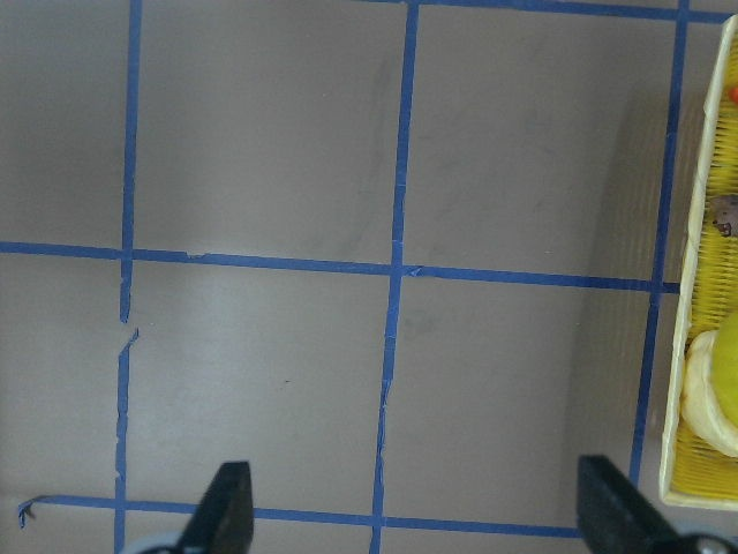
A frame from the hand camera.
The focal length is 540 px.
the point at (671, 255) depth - 49 centimetres
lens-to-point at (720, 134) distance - 47 centimetres
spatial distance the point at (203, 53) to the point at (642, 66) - 39 centimetres
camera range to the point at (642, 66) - 47 centimetres
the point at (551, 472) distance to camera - 50 centimetres
